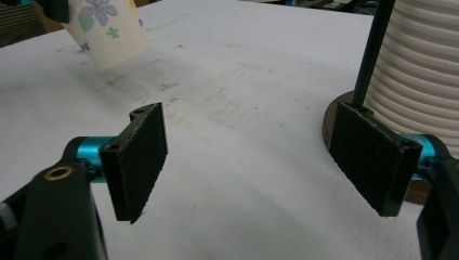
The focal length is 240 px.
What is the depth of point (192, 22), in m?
0.429
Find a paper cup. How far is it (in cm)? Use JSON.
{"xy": [104, 28], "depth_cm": 18.0}
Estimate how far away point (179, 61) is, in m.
0.306
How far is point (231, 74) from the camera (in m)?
0.265
